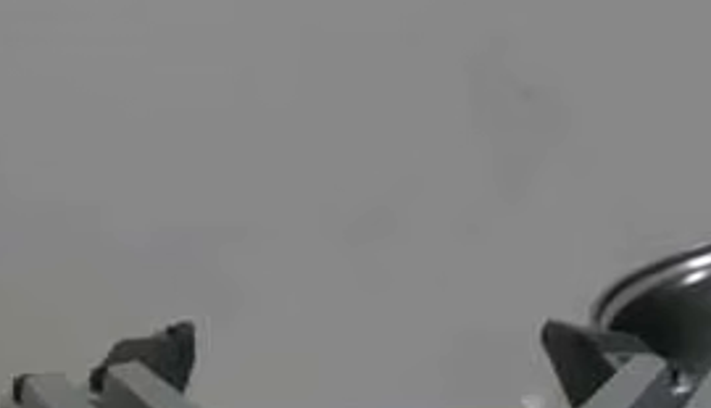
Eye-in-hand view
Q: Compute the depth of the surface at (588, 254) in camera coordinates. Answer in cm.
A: 65.5 centimetres
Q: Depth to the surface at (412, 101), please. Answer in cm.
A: 64.3 centimetres
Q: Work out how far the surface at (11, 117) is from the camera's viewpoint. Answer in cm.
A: 65.2 centimetres
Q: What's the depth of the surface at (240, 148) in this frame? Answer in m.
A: 0.650 metres
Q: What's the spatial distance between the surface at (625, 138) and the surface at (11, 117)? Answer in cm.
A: 46.4 centimetres
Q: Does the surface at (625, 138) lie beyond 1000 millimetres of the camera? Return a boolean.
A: False
